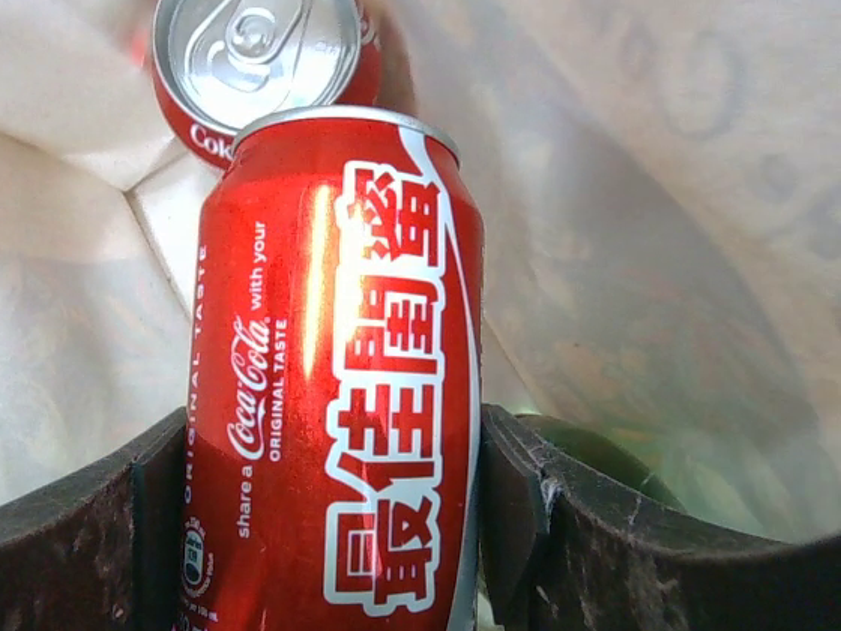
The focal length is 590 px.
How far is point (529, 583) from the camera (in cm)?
9.6
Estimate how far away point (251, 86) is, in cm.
15.4
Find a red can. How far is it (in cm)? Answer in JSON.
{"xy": [328, 585], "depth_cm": 10.0}
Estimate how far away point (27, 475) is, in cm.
16.9
